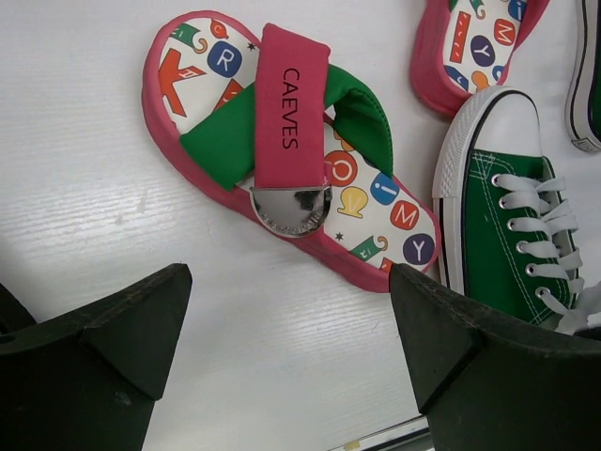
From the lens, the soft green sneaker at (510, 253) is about 0.267 m away.
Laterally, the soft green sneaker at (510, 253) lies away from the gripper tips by 0.158 m right.
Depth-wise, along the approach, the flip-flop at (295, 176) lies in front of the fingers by 0.083 m.
